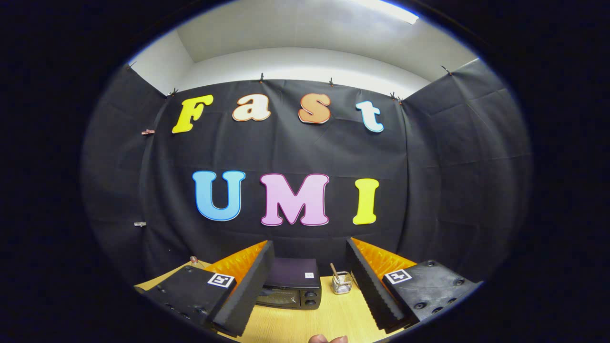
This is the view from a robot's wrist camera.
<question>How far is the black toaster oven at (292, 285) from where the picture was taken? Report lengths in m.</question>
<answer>0.381</answer>
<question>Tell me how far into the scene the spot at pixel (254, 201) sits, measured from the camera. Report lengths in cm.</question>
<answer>80.5</answer>
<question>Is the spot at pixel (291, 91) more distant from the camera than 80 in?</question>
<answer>No</answer>
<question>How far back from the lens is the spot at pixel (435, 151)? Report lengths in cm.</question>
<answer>78.3</answer>
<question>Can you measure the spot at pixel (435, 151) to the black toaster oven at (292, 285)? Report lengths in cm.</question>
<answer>115.3</answer>
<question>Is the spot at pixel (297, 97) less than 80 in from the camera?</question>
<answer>Yes</answer>
